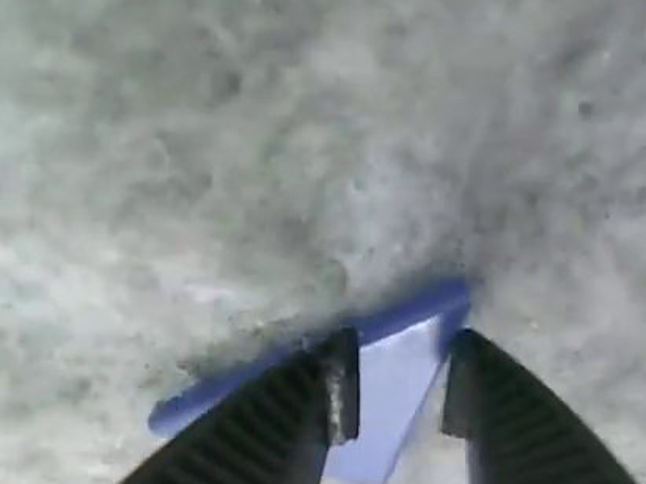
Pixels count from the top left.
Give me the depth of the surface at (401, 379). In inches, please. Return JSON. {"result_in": 4.9}
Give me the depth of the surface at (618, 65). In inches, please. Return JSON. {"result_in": 3.9}
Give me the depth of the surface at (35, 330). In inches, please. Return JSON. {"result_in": 5.5}
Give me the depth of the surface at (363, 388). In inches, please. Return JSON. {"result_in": 5.0}
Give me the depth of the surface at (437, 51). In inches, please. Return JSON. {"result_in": 4.0}
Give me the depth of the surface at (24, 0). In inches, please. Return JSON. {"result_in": 4.2}
